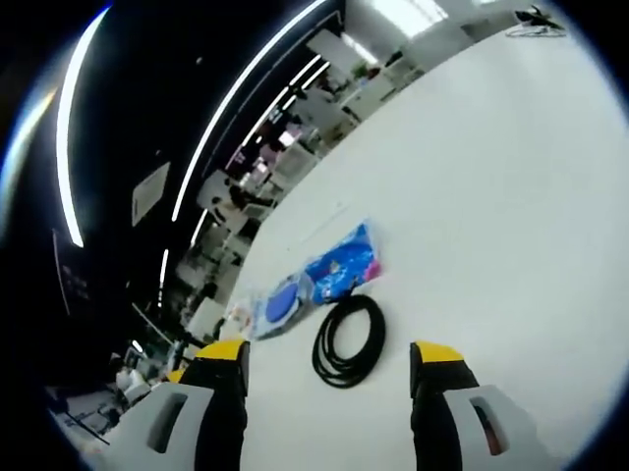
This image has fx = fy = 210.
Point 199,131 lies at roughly 311.2 cm from the camera.
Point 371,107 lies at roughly 248.5 cm from the camera.
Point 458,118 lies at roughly 27.9 cm from the camera.
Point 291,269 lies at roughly 48.1 cm from the camera.
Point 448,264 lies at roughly 17.9 cm from the camera.
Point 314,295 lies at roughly 31.5 cm from the camera.
